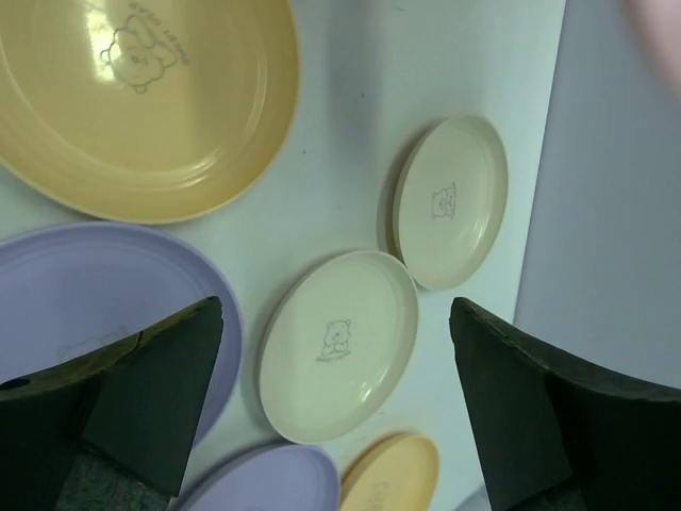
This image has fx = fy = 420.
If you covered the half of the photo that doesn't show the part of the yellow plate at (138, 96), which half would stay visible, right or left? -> left
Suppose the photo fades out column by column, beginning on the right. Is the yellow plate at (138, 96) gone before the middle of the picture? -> no
